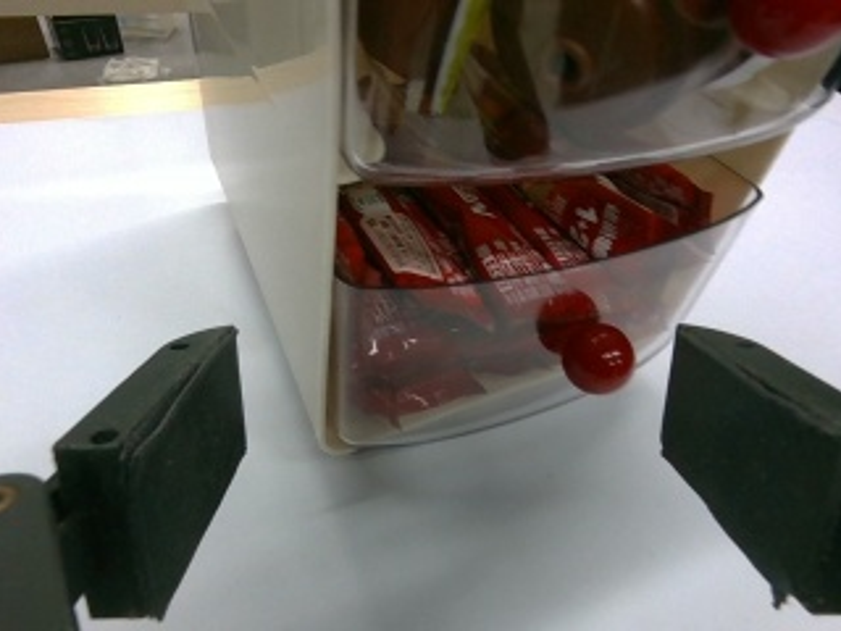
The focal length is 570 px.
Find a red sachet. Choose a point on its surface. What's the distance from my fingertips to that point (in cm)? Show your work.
Where the fingertips would meet: at (458, 353), depth ~ 11.4 cm
Red sachet: at (600, 216), depth ~ 16.2 cm
Ahead = object depth - fingertip depth = 16.2 - 11.4 = 4.8 cm
Right of the fingertips ~ 4.4 cm
Down from the fingertips ~ -3.6 cm
Distance = sqrt(ahead**2 + right**2 + down**2) = sqrt(4.8**2 + 4.4**2 + (-3.6)**2) = 7.4 cm
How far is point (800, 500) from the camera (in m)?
0.070
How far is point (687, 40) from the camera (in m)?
0.091
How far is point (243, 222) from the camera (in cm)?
19.8
